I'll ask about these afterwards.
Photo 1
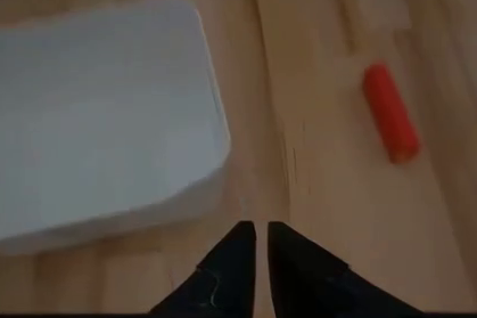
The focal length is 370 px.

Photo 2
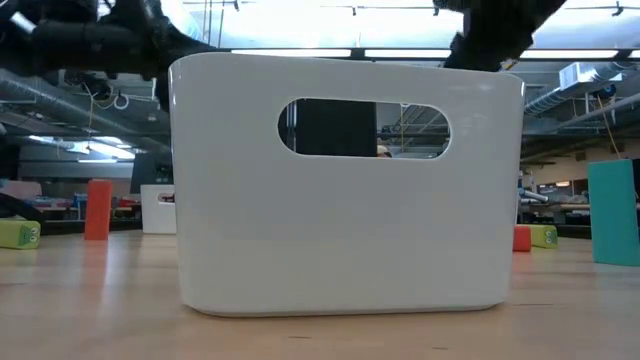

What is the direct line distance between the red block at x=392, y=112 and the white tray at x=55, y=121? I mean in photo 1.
Measured in 3D, the distance from the red block at x=392, y=112 to the white tray at x=55, y=121 is 26.4 cm.
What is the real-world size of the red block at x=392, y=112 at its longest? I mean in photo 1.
Based on the photo, the length of the red block at x=392, y=112 is estimated at 7.9 cm.
